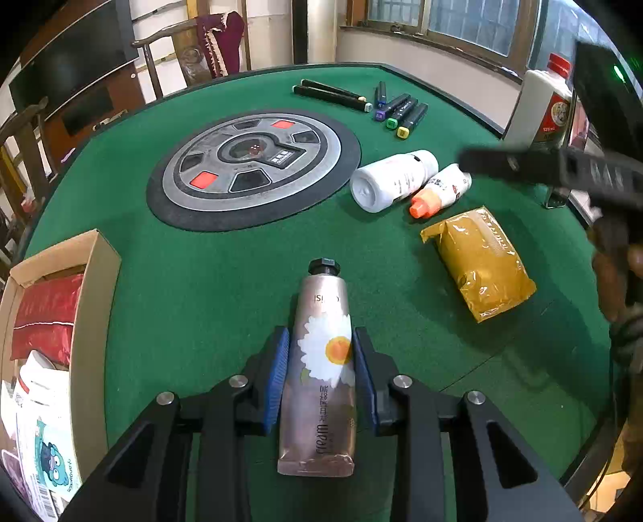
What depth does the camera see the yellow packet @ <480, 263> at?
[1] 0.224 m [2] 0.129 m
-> [2] 0.129 m
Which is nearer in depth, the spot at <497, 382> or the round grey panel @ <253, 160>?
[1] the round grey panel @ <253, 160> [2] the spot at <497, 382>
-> [2] the spot at <497, 382>
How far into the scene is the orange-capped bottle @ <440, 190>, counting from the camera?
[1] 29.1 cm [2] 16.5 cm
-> [2] 16.5 cm
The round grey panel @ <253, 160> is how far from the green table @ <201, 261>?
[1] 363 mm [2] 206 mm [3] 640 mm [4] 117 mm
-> [4] 117 mm
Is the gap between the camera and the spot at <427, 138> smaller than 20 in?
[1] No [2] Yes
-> [2] Yes
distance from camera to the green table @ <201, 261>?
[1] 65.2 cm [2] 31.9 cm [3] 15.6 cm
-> [3] 15.6 cm
